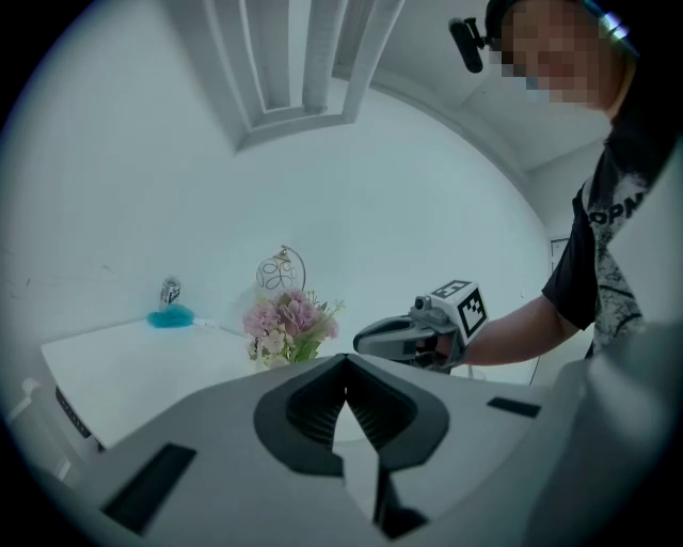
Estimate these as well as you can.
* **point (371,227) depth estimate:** 72.1 centimeters.
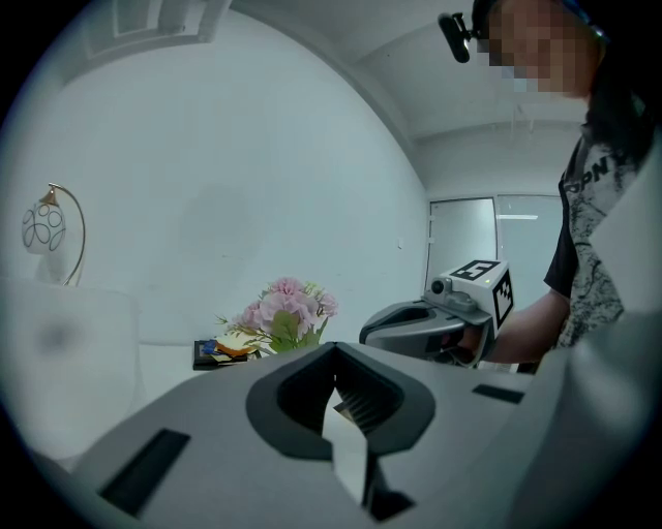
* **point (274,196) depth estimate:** 55.6 centimeters.
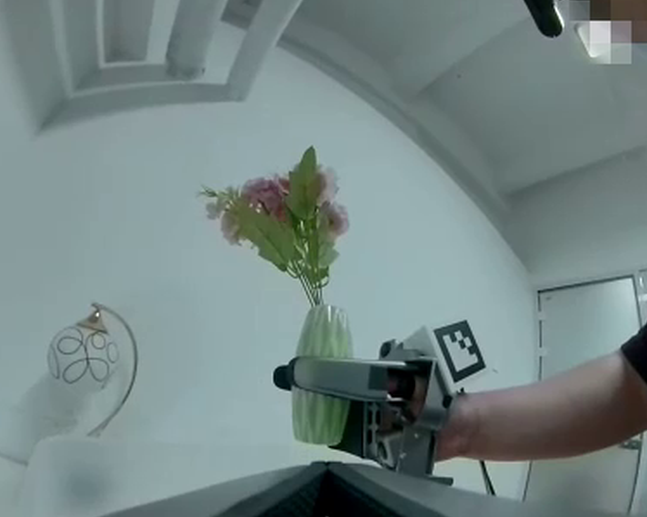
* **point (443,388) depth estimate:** 19.2 centimeters.
